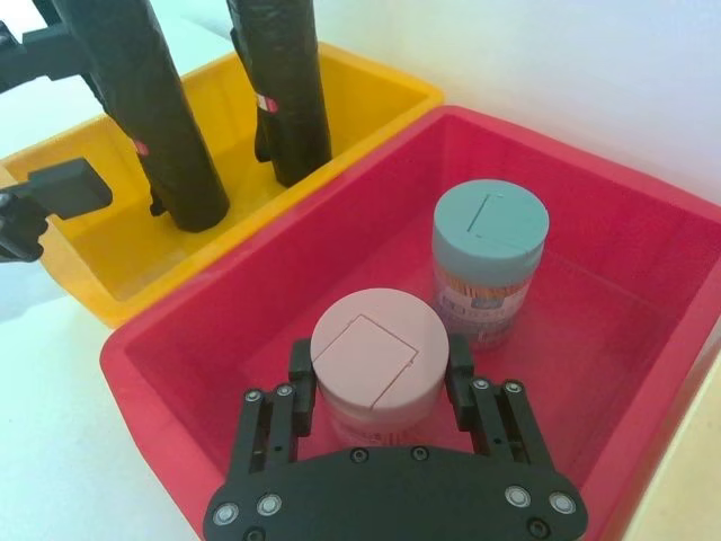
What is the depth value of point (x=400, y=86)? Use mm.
It's about 293 mm away.

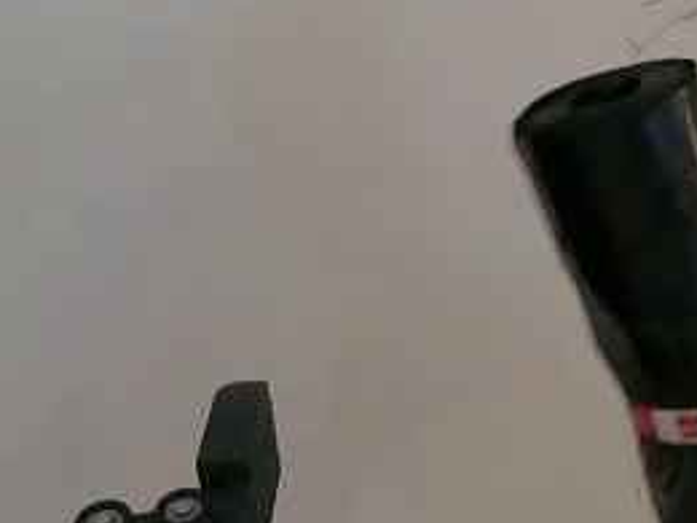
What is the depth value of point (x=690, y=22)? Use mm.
It's about 467 mm away.

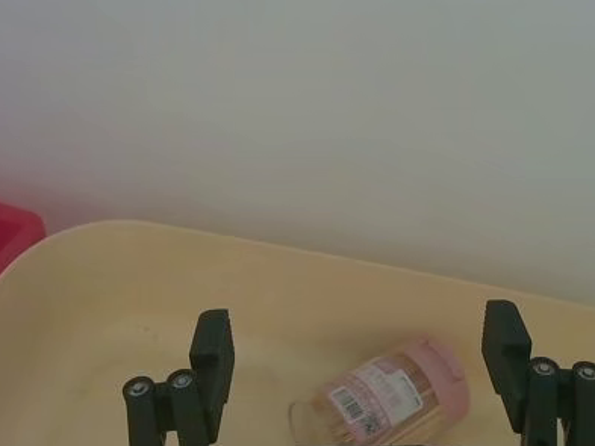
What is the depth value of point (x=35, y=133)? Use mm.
It's about 359 mm away.

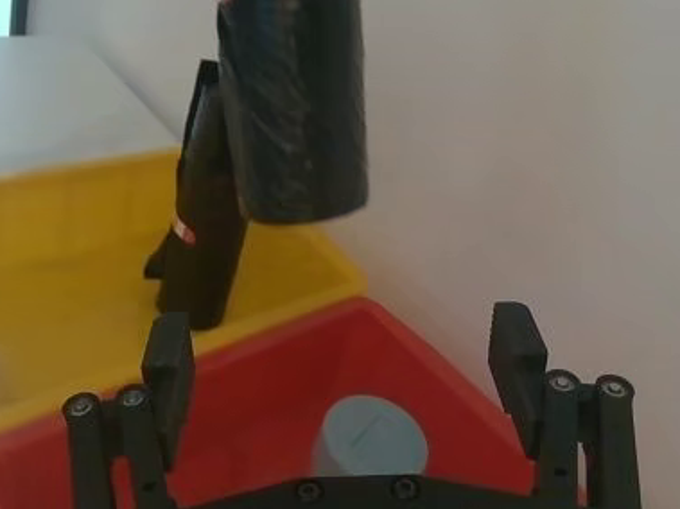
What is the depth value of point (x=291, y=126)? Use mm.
It's about 202 mm away.

